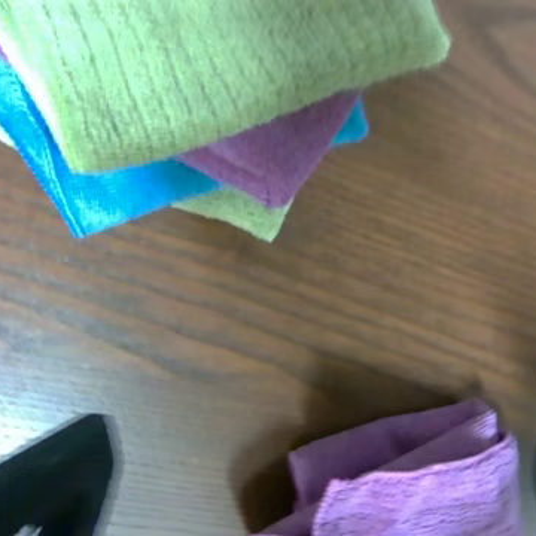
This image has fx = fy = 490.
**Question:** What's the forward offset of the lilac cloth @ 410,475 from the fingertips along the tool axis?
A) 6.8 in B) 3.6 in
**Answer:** B

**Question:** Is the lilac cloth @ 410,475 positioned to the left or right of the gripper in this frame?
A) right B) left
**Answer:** A

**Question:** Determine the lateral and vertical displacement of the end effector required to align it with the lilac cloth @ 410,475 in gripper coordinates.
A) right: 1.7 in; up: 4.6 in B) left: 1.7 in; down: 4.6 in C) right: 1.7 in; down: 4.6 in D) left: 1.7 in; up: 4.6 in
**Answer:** C

